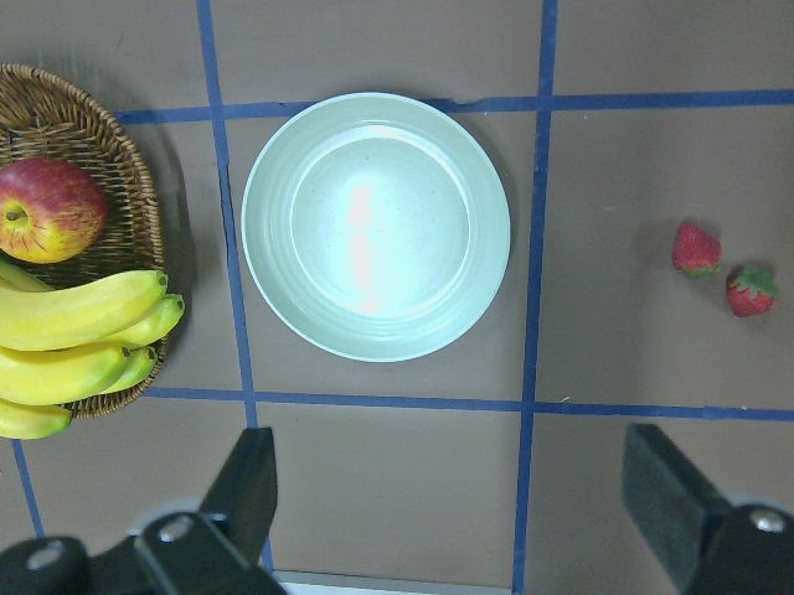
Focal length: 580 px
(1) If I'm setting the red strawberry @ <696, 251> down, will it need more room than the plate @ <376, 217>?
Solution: no
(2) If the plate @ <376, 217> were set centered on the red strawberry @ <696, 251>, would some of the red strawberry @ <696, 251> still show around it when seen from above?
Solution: no
